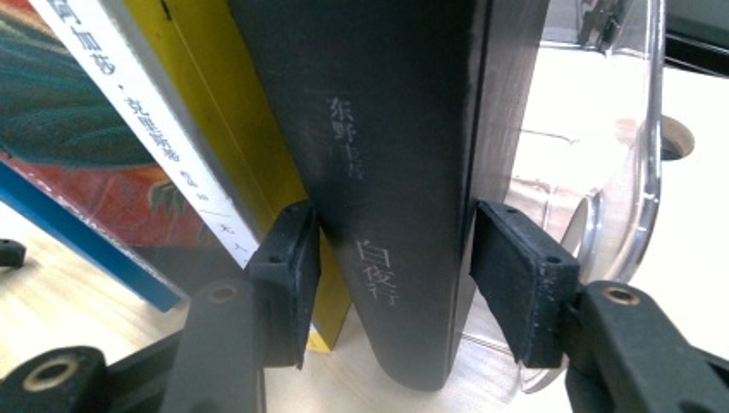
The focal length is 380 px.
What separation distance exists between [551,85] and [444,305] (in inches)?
11.21

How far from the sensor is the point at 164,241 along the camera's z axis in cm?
14.2

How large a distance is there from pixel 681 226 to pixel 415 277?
23.0 centimetres

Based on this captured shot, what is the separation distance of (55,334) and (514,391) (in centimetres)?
27.9

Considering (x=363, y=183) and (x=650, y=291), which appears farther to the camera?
(x=650, y=291)

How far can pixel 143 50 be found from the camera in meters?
0.072

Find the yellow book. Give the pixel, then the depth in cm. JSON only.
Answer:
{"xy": [198, 85], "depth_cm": 7.2}

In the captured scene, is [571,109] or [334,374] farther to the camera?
[571,109]

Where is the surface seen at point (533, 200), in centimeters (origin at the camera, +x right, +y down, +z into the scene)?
(11.4, -0.4, 25.1)

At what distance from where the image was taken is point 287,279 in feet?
0.234

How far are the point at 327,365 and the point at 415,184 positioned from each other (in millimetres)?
170

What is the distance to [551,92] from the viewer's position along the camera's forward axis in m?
0.308

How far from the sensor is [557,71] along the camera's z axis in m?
0.322

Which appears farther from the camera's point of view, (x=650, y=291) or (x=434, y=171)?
(x=650, y=291)

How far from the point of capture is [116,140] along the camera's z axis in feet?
0.392

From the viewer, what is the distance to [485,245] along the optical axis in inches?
3.54

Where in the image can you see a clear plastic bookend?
(602, 129)

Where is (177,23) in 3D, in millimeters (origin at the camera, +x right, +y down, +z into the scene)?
(-35, -35, 70)

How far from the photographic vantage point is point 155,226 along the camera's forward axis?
5.42 inches
